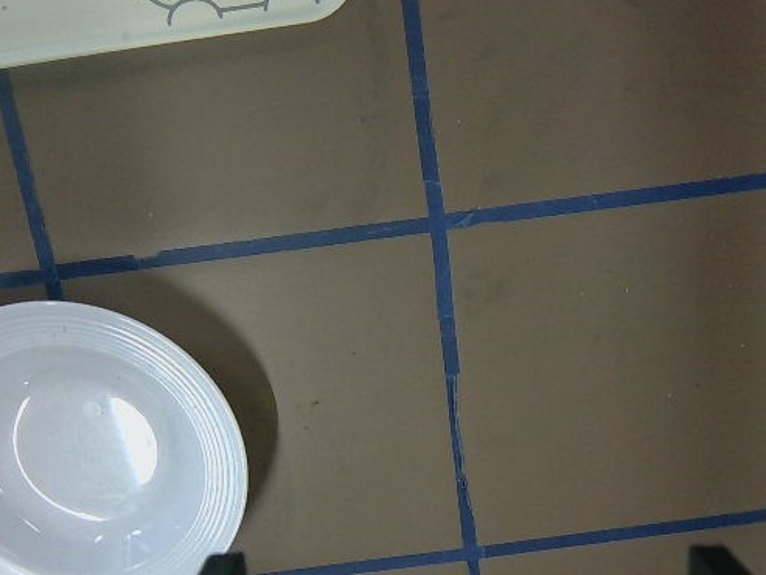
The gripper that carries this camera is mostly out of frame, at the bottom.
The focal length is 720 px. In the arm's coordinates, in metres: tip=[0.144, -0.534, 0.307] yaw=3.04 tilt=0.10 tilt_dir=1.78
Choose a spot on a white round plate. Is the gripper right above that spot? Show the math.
White round plate: at (64, 459)
Spot straight below the gripper: (413, 297)
Offset right in the picture: about -0.234 m
Offset up in the picture: about -0.103 m
Picture right, in the arm's axes = (cos(yaw), sin(yaw)) = (cos(3.04), sin(3.04)) = (-0.995, 0.101)
Picture up, in the arm's axes = (-sin(yaw), cos(yaw)) = (-0.101, -0.995)
Move = offset right * picture right + offset up * picture up = -0.234 * (-0.995, 0.101) + (-0.103) * (-0.101, -0.995) = (0.243, 0.079) m
New position = tip + move = (0.144, -0.534) + (0.243, 0.079) = (0.387, -0.455) m
Distance to move = sqrt(0.243^2 + 0.079^2) = 0.256 m
Lined up (within 0.02 m)? 0.256 >= 0.02, so no
